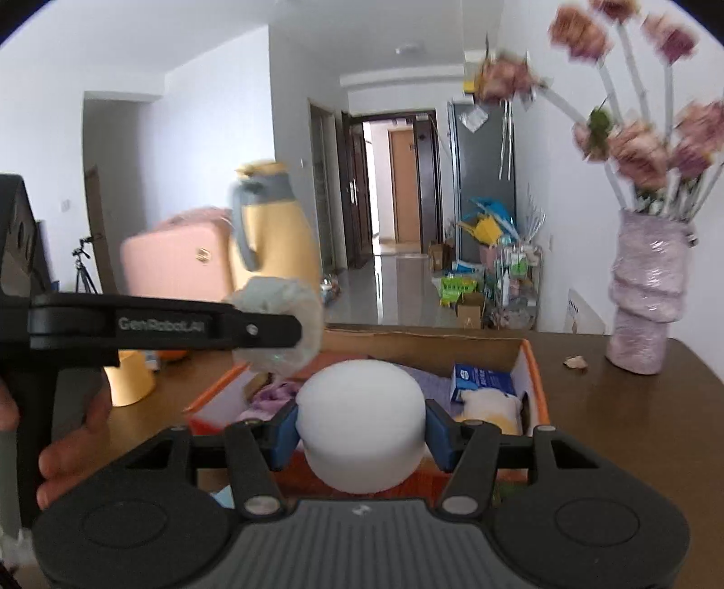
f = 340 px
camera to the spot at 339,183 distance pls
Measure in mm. It's 3882 millimetres away.
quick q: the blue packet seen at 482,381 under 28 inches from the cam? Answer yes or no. yes
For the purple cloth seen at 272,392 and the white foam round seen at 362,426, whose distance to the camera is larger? The purple cloth lies farther out.
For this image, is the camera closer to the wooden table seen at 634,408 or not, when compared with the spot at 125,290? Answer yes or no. yes
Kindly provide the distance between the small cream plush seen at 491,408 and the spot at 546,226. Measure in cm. roughly 179.9 centimetres
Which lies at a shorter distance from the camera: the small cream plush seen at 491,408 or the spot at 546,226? the small cream plush seen at 491,408
